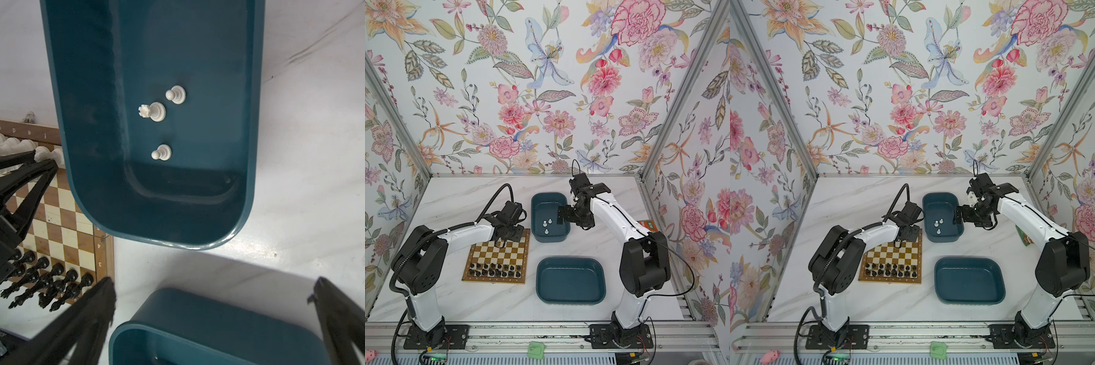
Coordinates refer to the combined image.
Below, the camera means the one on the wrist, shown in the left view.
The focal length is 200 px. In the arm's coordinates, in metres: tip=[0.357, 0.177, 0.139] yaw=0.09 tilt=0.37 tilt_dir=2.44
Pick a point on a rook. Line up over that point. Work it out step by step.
Rook: pixel (153, 110)
Spot straight below the gripper: (231, 229)
Offset right in the picture: about -0.089 m
Offset up in the picture: about 0.084 m
Picture right, in the arm's axes = (cos(yaw), sin(yaw)) = (cos(0.09), sin(0.09)) = (0.996, 0.090)
Picture up, in the arm's axes = (-sin(yaw), cos(yaw)) = (-0.090, 0.996)
Move = offset right * picture right + offset up * picture up = -0.089 * (0.996, 0.090) + 0.084 * (-0.090, 0.996) = (-0.096, 0.076) m
Goal = tip + move = (0.357, 0.177) + (-0.096, 0.076) = (0.261, 0.253) m
Distance to move = sqrt((-0.096)^2 + 0.076^2) = 0.122 m
Lined up before the move (within 0.02 m)? 0.122 >= 0.02, so no
